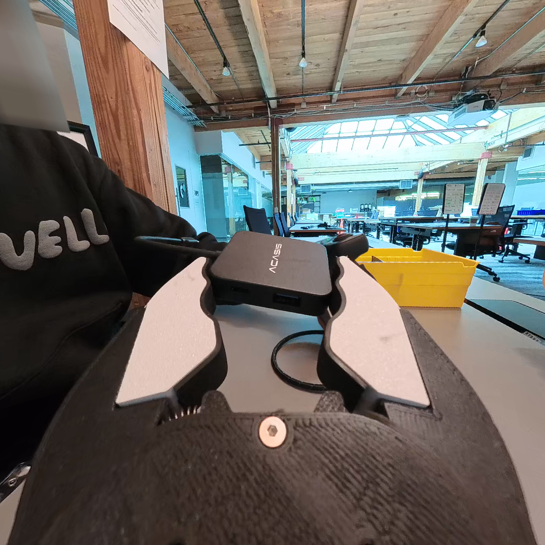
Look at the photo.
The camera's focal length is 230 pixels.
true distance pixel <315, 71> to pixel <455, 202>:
11.3 feet
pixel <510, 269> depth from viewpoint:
12.1 feet
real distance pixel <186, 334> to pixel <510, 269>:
17.3 feet
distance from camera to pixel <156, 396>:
0.2 feet
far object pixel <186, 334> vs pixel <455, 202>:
Pixel <455, 202>
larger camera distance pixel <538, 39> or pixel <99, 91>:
Pixel <538, 39>
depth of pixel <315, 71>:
13.3 feet
